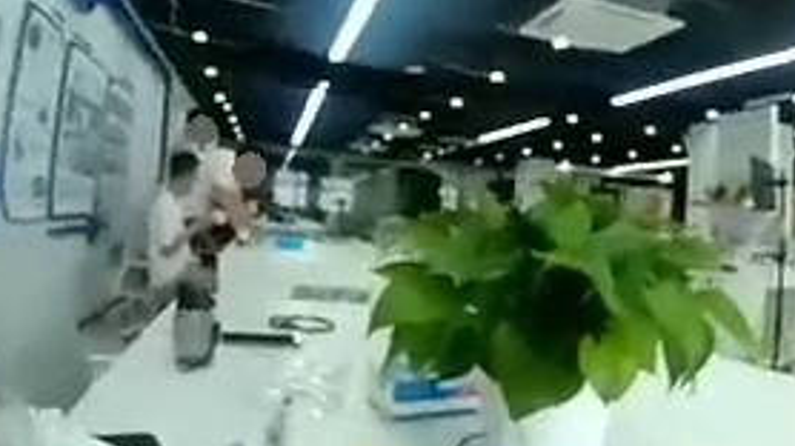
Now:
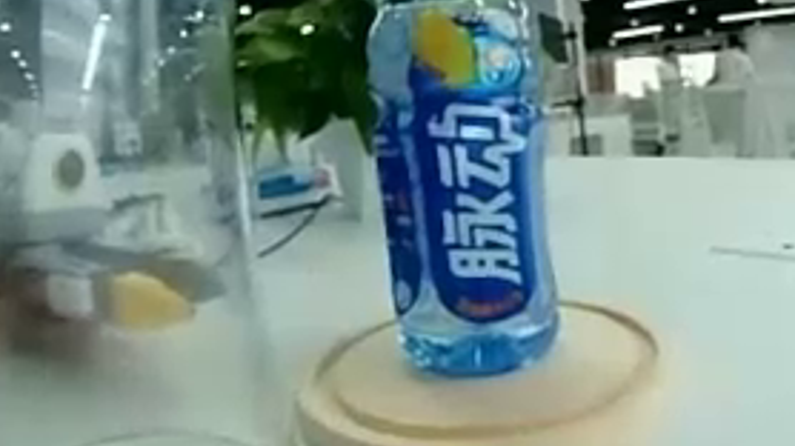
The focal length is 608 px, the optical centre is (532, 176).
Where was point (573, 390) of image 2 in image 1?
out of view
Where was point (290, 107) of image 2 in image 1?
[433, 337]
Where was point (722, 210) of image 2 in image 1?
out of view
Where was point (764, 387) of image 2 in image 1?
out of view
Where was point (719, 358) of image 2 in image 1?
out of view
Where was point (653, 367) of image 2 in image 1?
out of view
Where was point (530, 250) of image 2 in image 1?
out of view
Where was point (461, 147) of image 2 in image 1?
out of view
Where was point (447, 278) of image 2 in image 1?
out of view
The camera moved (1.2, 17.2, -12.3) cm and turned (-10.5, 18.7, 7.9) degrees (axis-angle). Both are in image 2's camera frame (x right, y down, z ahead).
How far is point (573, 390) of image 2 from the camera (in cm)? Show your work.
Same point in image 1: out of view, so can't triangulate
Estimated depth: about 22.0 cm
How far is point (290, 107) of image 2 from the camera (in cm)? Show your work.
Same point in image 1: (433, 337)
Lens distortion: too large to triangulate
Estimated depth: about 65.8 cm
